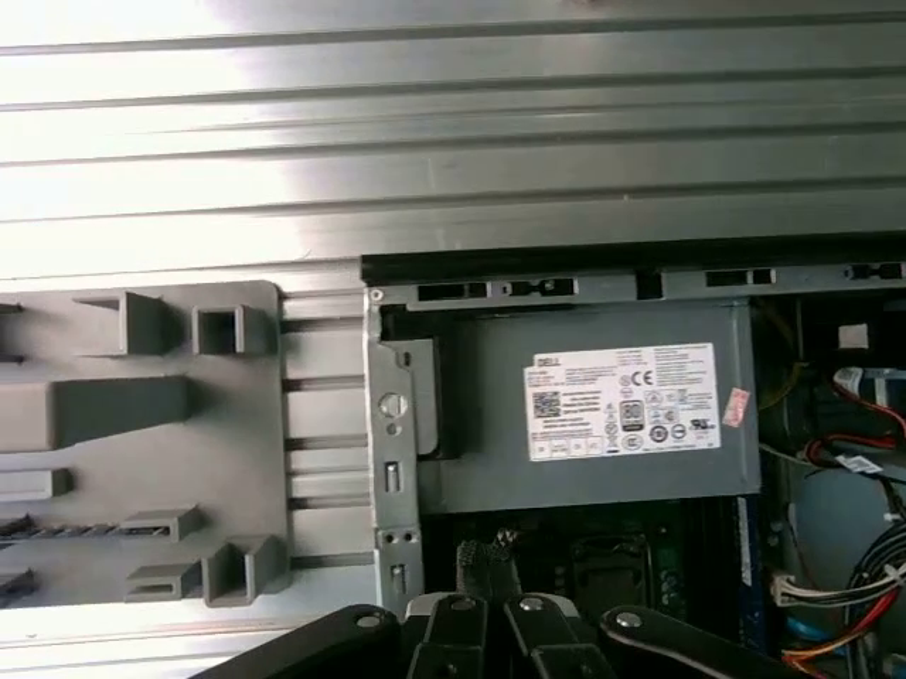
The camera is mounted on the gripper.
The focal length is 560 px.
Operator: Give me the range from the camera to the tray. Tell me briefly.
Robot: Approximately 366 millimetres.
Operator: Seen from the camera, which is farther off, the grey power supply or the dark strip? Tell me briefly.
Robot: The dark strip, I'd say.
Operator: how big is the grey power supply lengthwise
Answer in a sentence.
Robot: It comes to about 125 millimetres.
Operator: Can I get the width of the grey power supply? Tell me briefly.
Robot: Around 79 millimetres, I'd say.
